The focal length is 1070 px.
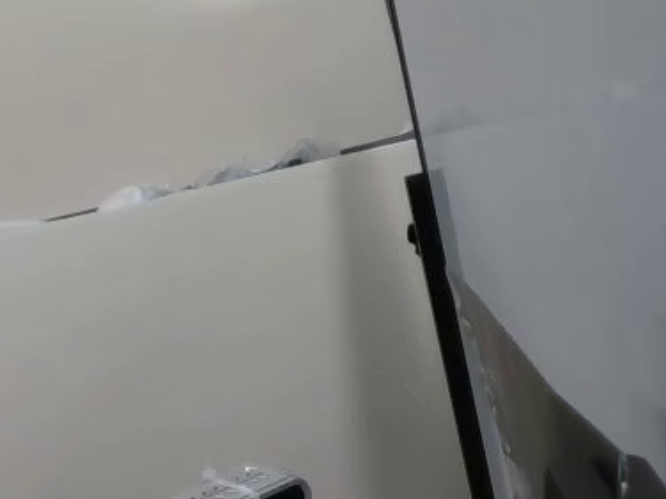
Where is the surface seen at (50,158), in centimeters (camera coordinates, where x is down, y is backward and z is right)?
(-10.1, -120.2, -31.4)

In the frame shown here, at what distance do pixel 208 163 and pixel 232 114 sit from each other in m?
0.061

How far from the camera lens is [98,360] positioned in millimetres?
1092

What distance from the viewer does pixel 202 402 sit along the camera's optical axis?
3.566 feet

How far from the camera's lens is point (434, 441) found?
107.2 centimetres

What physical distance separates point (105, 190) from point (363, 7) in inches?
13.69

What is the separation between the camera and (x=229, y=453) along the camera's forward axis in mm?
1086

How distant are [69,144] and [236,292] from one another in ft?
0.917

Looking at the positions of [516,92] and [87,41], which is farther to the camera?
[87,41]

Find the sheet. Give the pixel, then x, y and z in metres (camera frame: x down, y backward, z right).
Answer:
[631,191], at (-0.022, -0.415, 0.114)

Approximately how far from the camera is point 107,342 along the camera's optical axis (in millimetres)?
1091

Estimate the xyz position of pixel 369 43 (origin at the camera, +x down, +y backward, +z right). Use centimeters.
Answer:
(-22.5, -118.7, 4.0)

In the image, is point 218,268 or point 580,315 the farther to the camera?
point 218,268

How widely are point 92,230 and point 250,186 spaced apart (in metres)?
0.167

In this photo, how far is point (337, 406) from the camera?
1077 mm

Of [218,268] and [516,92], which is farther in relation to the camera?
[218,268]

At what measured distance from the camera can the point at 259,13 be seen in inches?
46.85

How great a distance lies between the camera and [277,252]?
3.530ft
